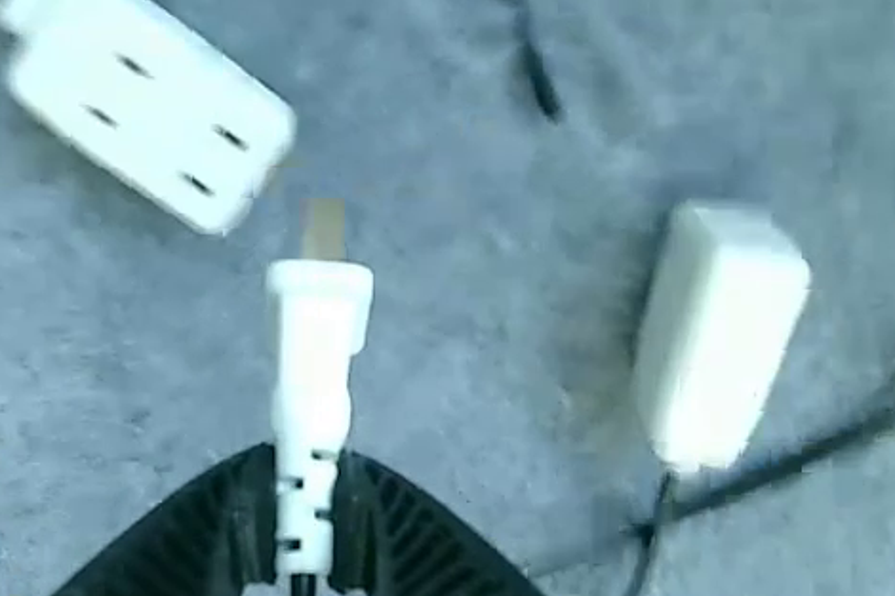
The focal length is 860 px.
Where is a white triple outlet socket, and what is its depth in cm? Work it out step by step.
Location: (145, 124)
Edge pixels: (83, 154), (179, 22)
Size in the image = sqrt((179 - 83)^2 + (154 - 22)^2) = 163 px
Physical size: about 3.2 cm
Distance = focal length * physical size / size in the image = 860 * 3.2 / 163 = 16.9 cm
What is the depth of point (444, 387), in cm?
20.7
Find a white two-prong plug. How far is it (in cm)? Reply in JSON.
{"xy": [313, 351], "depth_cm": 13.0}
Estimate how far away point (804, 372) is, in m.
0.205
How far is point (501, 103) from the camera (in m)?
0.181
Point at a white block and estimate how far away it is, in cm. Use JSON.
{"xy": [715, 336], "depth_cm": 17.0}
